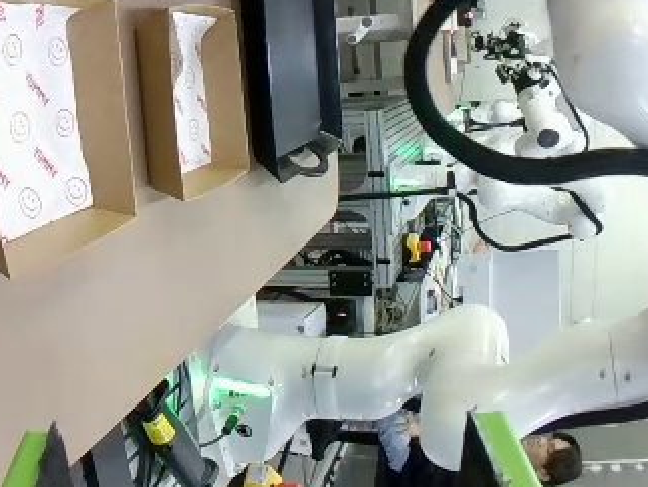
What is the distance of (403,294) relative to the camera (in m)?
2.838

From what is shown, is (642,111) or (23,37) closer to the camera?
(23,37)

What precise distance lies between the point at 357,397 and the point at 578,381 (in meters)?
0.309

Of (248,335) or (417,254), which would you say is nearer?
(248,335)

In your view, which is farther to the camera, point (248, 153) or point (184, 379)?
point (184, 379)

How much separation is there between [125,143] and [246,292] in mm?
302

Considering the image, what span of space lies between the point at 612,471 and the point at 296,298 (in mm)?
2625

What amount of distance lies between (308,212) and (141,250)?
0.415m

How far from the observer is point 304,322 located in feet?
8.442

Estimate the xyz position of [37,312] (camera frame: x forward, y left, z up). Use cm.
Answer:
(40.1, 16.6, -4.2)

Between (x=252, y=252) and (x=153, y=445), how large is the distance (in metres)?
0.261

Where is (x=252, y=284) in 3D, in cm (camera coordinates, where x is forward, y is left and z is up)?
(73.5, 7.2, -4.2)

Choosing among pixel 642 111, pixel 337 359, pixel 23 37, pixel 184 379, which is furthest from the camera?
pixel 337 359

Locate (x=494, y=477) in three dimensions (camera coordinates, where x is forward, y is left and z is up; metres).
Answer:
(0.116, -0.029, -0.039)

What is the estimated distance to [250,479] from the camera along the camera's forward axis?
3.489 ft

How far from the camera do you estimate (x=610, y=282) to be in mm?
3730

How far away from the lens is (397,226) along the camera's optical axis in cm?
267.2

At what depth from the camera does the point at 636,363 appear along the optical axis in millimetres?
732

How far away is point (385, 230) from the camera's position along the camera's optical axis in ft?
8.563

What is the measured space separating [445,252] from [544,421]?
223.4 centimetres

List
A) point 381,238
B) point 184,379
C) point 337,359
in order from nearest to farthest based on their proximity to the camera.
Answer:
point 184,379, point 337,359, point 381,238

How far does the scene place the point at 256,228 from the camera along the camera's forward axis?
2.434 feet

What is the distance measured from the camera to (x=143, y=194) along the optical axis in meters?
0.521
